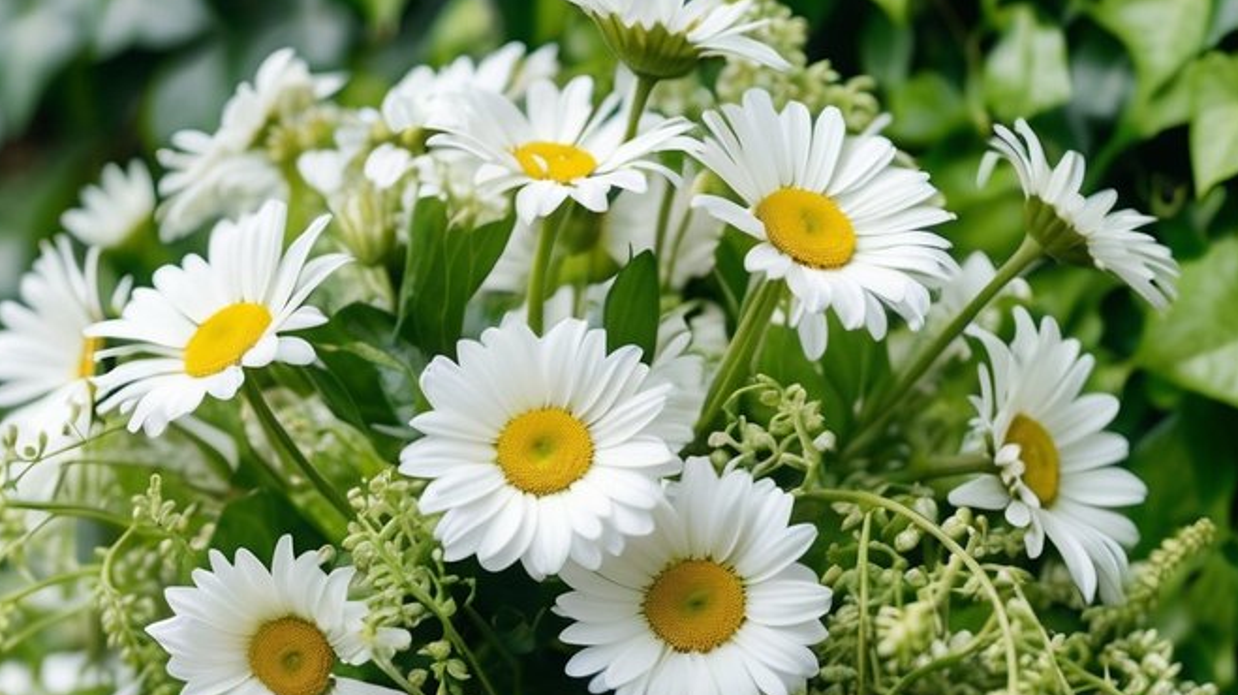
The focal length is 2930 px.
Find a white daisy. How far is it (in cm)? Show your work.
Pixel: (1054, 453)
Edge pixels: (1015, 310), (1109, 602)
Size in the image = √((1109 - 1015)² + (602 - 310)²) = 307 px
Actual size ≈ 6.4 cm
Distance from the camera = focal length × actual size / size in the image = 2930 × 6.4 / 307 = 61.1 cm
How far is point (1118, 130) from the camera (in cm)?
70.8
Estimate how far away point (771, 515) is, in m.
0.574
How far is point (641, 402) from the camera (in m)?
0.573
